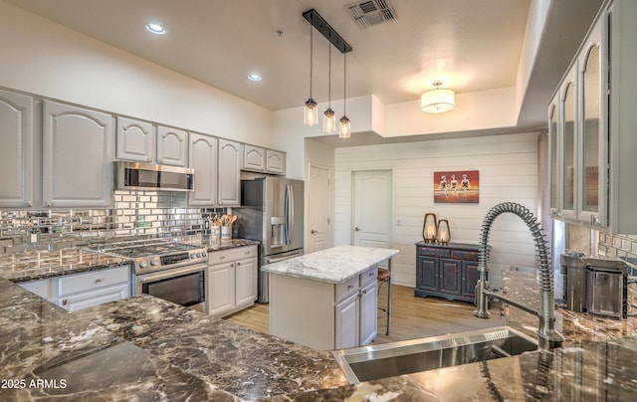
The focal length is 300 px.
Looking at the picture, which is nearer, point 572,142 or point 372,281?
point 572,142

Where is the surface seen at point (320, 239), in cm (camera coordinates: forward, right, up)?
(527, 4, -66)

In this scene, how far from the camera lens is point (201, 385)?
0.60 metres

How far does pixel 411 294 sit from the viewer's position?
458 centimetres

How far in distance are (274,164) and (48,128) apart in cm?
270

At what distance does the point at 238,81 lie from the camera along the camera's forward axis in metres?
3.77

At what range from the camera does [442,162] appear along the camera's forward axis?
4750 millimetres

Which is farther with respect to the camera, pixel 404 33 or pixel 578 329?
pixel 404 33

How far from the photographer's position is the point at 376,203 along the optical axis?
539 cm

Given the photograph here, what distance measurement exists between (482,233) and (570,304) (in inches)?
31.8

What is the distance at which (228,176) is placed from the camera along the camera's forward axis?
4.00m

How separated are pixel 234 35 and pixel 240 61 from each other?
0.50m

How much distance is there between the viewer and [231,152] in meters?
4.05

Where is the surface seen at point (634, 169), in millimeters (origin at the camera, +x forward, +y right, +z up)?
(913, 949, 94)

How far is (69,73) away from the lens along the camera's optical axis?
268cm

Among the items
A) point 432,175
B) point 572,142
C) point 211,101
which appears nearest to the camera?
point 572,142

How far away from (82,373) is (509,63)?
13.3 ft

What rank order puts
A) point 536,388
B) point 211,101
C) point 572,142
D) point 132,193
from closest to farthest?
1. point 536,388
2. point 572,142
3. point 132,193
4. point 211,101

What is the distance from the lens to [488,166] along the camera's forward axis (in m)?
4.43

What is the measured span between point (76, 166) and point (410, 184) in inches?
169

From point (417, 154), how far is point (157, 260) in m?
3.97

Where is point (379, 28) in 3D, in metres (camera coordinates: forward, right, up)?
(2.62, 0.53, 1.49)
